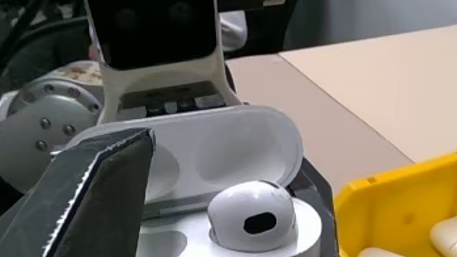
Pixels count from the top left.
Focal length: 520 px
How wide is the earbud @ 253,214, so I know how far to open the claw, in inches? 0.7 inches
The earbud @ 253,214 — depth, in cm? 11.5 centimeters
